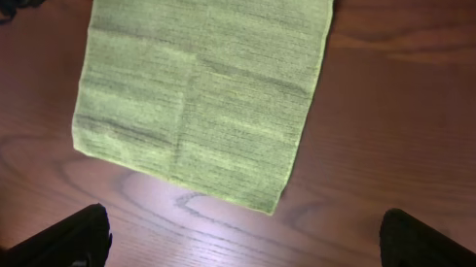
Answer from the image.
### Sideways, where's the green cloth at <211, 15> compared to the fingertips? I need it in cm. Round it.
left: 4 cm

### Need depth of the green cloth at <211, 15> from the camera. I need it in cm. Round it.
about 39 cm

